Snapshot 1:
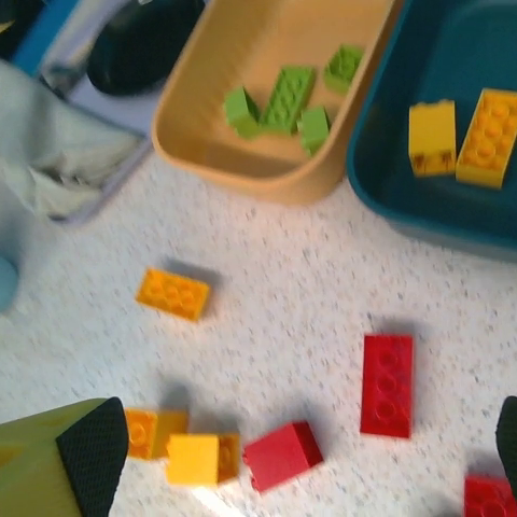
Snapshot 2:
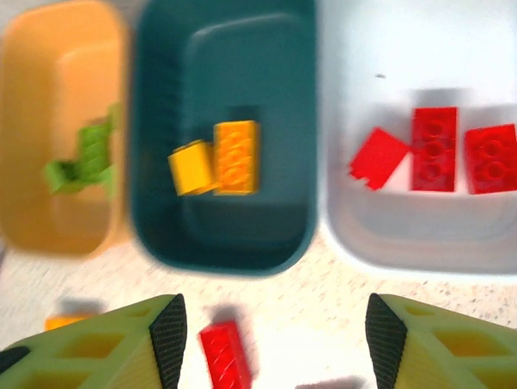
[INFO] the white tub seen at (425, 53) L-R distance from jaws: 12.6 centimetres to the right
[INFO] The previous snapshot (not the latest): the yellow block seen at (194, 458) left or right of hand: left
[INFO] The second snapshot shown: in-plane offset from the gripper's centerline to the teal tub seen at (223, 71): 5.0 centimetres to the left, then 2.7 centimetres up
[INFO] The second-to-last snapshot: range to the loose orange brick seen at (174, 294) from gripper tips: 27.0 centimetres
